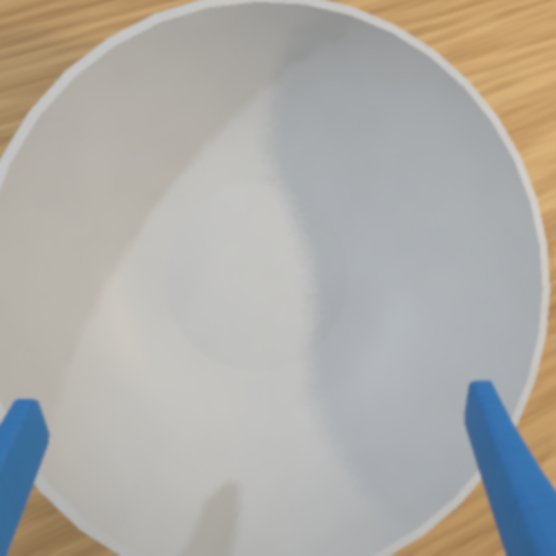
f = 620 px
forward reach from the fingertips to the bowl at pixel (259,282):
11.1 cm
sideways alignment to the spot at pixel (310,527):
Right: 1.4 cm
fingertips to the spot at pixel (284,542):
9.9 cm
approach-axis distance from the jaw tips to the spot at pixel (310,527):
3.4 cm
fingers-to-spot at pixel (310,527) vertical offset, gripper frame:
Down: 9.7 cm
